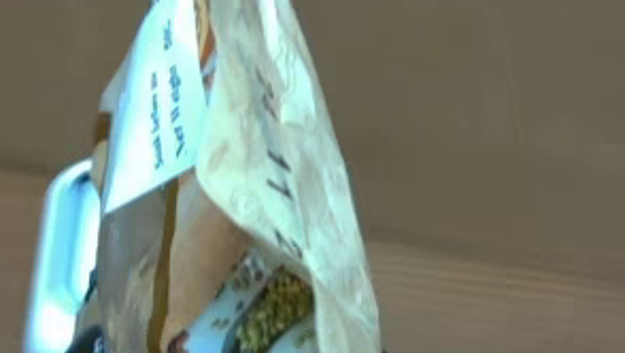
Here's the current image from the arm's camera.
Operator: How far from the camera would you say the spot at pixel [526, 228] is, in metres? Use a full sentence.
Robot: The distance between the lens and the spot at pixel [526, 228] is 0.493 m.
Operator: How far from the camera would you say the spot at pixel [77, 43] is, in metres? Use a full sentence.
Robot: The distance between the lens and the spot at pixel [77, 43] is 0.413 m.
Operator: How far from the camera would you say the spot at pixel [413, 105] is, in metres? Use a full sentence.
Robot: The distance between the lens and the spot at pixel [413, 105] is 0.424 m.
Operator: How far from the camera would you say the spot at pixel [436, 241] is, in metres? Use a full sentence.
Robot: The distance between the lens and the spot at pixel [436, 241] is 0.512 m.
